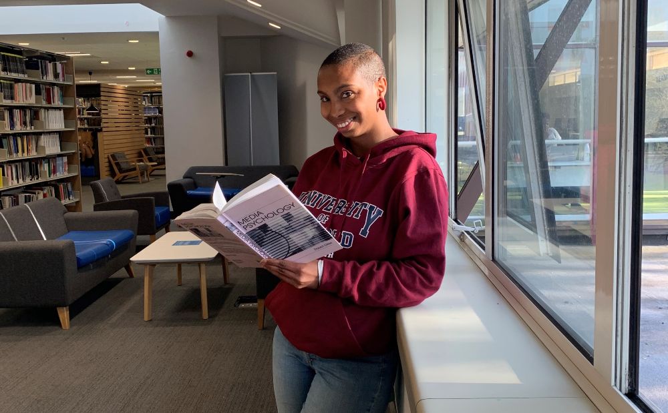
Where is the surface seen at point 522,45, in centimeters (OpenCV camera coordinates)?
(59, -51, 191)

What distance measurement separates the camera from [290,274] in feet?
4.81

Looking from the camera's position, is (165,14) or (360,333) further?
(165,14)

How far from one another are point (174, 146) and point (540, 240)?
9.09 m

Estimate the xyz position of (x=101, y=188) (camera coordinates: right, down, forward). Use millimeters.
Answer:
(-2714, -210, 7070)

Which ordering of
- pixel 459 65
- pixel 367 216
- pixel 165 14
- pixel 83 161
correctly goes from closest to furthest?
pixel 367 216 → pixel 459 65 → pixel 165 14 → pixel 83 161

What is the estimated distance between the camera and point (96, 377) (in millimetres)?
3539

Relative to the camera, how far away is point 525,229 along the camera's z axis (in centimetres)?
194

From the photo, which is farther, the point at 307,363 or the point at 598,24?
the point at 307,363

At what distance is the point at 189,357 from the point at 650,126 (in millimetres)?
3359

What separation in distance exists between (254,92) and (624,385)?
31.1ft

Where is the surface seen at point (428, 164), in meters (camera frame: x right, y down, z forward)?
(0.24, -0.11, 1.51)

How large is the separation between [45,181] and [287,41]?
4606 millimetres

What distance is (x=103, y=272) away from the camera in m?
5.18

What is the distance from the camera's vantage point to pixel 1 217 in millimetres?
4918

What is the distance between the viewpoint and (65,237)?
5.64 metres

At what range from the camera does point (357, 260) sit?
1.52m

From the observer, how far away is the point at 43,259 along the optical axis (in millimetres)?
4371

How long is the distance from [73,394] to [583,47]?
123 inches

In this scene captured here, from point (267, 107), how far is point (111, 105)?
10195 mm

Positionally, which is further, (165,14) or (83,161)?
(83,161)

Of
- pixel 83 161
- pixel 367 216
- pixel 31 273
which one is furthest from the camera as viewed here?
pixel 83 161

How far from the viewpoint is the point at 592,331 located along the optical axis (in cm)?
128
